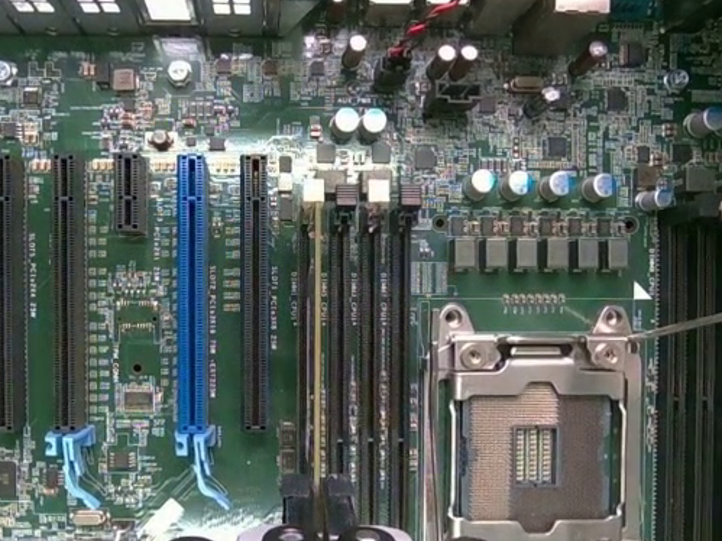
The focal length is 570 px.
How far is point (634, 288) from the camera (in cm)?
19.6
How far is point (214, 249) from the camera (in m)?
0.19
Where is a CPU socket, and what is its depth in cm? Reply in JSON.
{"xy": [540, 449], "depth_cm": 19.3}
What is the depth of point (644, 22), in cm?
19.5
